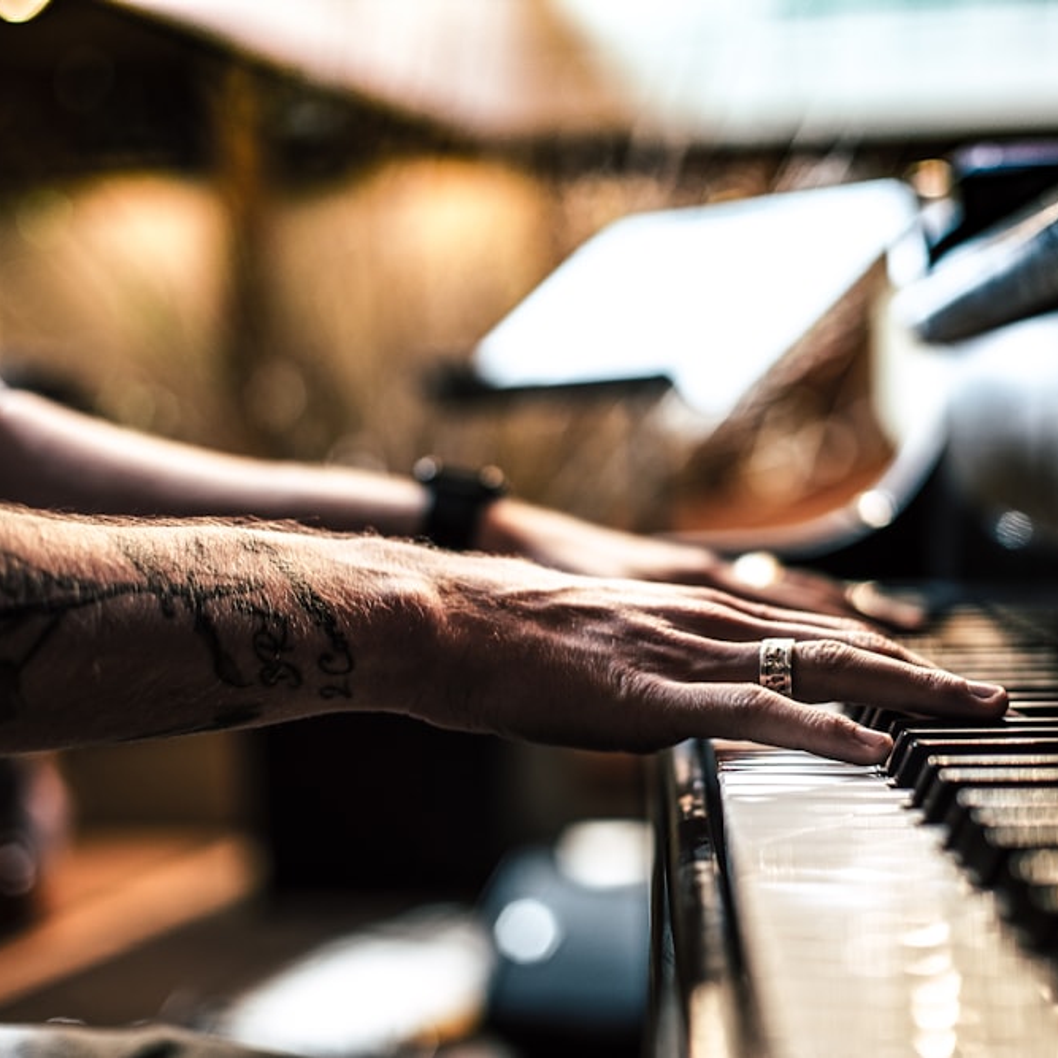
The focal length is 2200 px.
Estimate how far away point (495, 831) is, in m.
1.81
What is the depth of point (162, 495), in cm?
85.1
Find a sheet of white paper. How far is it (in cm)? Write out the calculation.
Position in the image: (695, 294)
Opposite edges: (476, 370), (914, 218)
Size in pixels = sqrt((914 - 476)^2 + (370 - 218)^2) = 464 px
Actual size ≈ 30.9 cm
Distance = focal length * actual size / size in pixels = 2200 * 30.9 / 464 = 146.5 cm
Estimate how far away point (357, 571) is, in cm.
59.8
